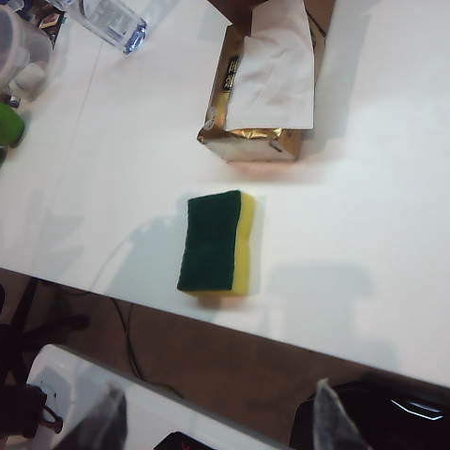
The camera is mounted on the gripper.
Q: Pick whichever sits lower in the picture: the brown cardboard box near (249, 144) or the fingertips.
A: The fingertips.
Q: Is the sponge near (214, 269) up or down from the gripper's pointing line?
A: Down.
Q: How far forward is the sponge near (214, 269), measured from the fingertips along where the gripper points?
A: 0.268 m.
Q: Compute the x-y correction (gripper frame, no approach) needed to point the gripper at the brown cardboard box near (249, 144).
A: 0.010 m left; 0.071 m down.
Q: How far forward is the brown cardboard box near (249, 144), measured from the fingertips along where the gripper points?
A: 0.336 m.
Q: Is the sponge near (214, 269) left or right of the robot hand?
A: Left.
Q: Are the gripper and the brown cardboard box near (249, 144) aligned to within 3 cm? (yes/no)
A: No.
